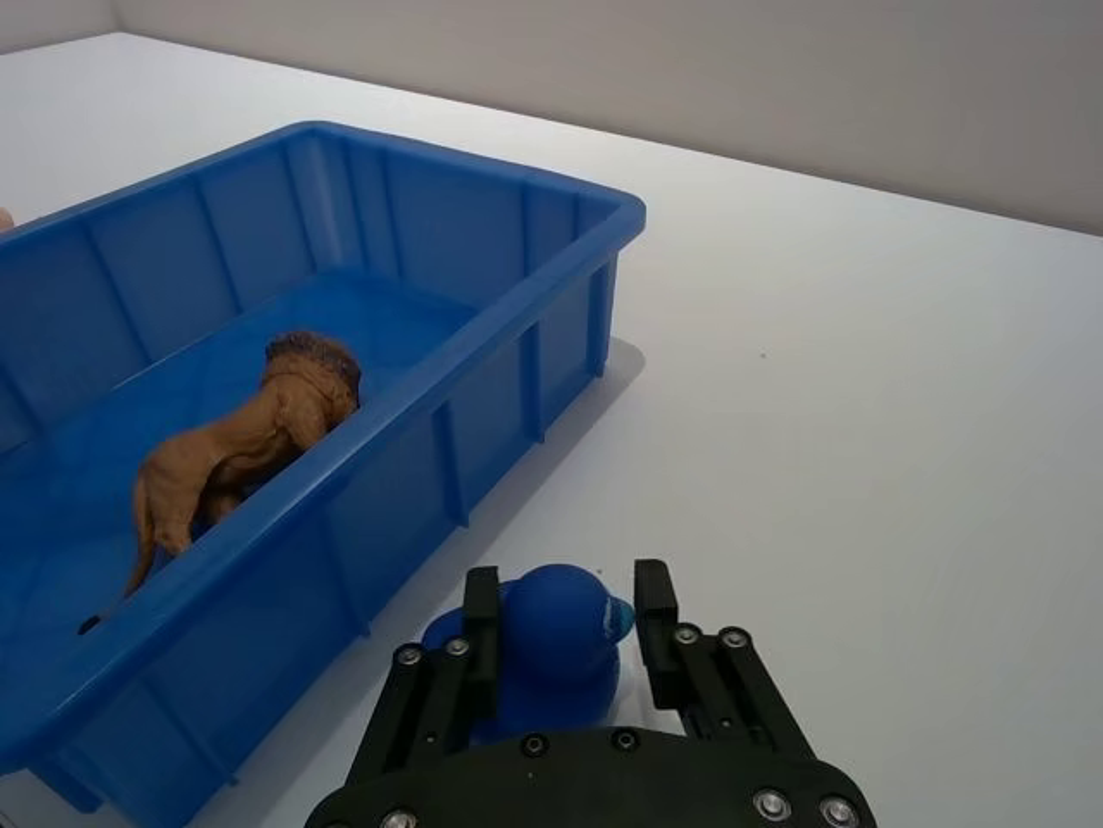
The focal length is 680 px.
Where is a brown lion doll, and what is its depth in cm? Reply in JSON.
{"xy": [243, 449], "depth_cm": 21.6}
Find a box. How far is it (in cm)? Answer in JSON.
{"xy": [502, 397], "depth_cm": 22.4}
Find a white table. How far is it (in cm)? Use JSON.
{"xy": [897, 382], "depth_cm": 29.4}
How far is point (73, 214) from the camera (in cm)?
23.8
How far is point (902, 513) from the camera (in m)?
0.240
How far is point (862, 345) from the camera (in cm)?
31.3
